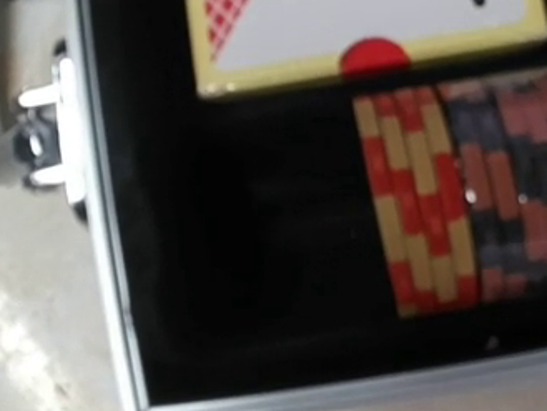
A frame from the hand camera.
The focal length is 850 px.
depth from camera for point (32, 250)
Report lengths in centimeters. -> Looks like 18.3 cm.
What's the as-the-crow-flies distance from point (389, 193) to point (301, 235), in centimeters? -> My estimate is 4.0 cm.
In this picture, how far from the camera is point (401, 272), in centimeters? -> Estimated at 13.1 cm.
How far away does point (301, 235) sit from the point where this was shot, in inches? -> Roughly 6.5 in.
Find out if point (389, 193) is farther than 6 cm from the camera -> yes
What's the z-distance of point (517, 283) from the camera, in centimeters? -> Somewhere near 13.3 cm.
